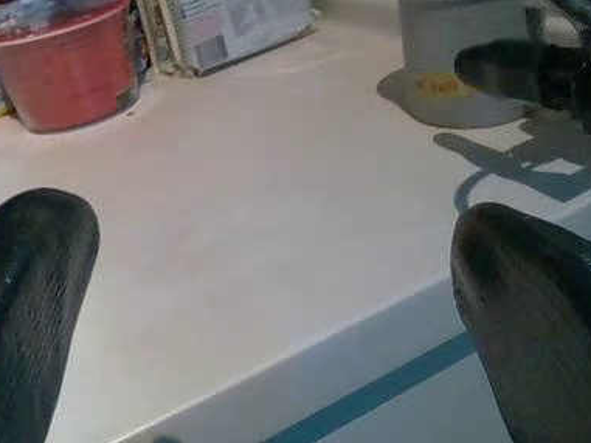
Measured point to point, the surface at column 393, row 278 and the surface at column 53, row 260 are 20.3cm apart.
Along the camera's viewing axis, the surface at column 269, row 253 is 29.8cm out.
From the lens, the surface at column 393, row 278 is about 27.0cm away.
Taking depth into account, the surface at column 100, row 19 and the surface at column 279, row 355 are 31.9cm apart.
Ranking the surface at column 14, row 64 and the surface at column 279, row 355 by depth, the farther comes out as the surface at column 14, row 64.
Of the surface at column 100, row 19 and the surface at column 301, row 216, the one with the larger depth is the surface at column 100, row 19.
